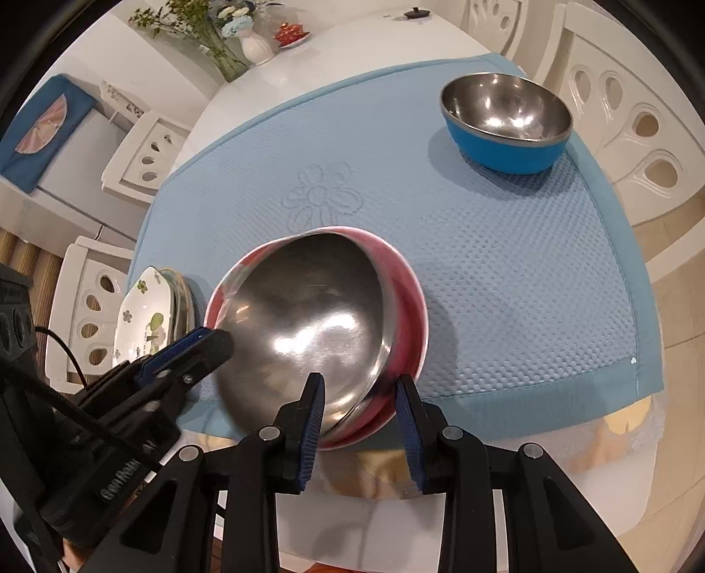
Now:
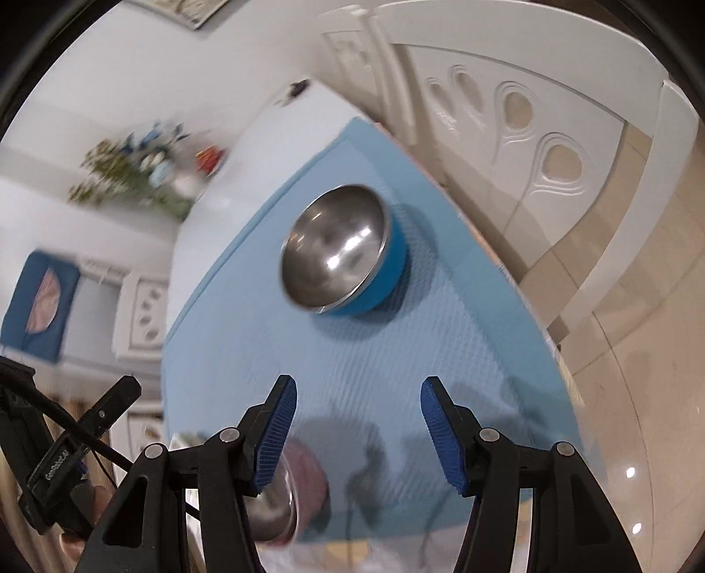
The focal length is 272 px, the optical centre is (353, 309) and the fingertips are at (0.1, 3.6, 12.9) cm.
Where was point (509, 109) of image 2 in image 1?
[639, 120]
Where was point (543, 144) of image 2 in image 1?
[654, 154]
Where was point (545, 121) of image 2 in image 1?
[663, 142]
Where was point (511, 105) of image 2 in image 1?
[642, 119]
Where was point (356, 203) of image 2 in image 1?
[534, 95]
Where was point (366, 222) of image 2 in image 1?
[533, 114]
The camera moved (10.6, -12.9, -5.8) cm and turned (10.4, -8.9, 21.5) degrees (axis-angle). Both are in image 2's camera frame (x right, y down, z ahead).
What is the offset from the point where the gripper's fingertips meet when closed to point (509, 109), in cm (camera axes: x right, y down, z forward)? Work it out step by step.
In image 1: (639, 120)
Lens distortion: too large to triangulate
Depth ~ 16.6 cm
Right of the camera ~ 14.3 cm
Down from the camera ~ -18.3 cm
Offset = (right, down, depth) - fingertips = (14.3, -18.3, 16.6) - (0.1, 3.6, 12.9) = (14.2, -21.9, 3.7) cm
Would the fingertips close on that exact spot? no
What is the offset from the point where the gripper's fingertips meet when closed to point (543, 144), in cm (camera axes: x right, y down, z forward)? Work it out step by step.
In image 1: (654, 154)
Lens distortion: too large to triangulate
Depth ~ 15.8 cm
Right of the camera ~ 16.5 cm
Down from the camera ~ -14.3 cm
Offset = (right, down, depth) - fingertips = (16.5, -14.3, 15.8) - (0.1, 3.6, 12.9) = (16.4, -17.9, 2.9) cm
Would the fingertips close on that exact spot? no
